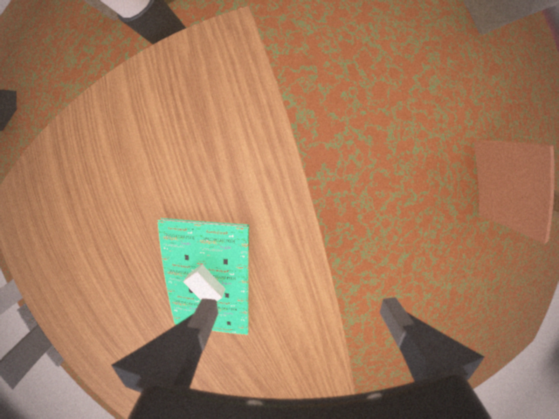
What depth does the camera see the point at x=362, y=131 at? In cm, please. Don't use digits.
one hundred twenty centimetres
What distance is the block near x=204, y=284 from the camera at? In cm, please. Don't use digits.
thirty-five centimetres
What's the range from the camera to the book near x=217, y=257? In cm, please. Don't use digits.
thirty-seven centimetres
In terms of distance to the camera, which is greater: the point at x=149, y=193 or the point at x=452, y=334?
the point at x=452, y=334
please estimate depth for the point at x=329, y=2
In cm, please. Don't use digits.
ninety-eight centimetres
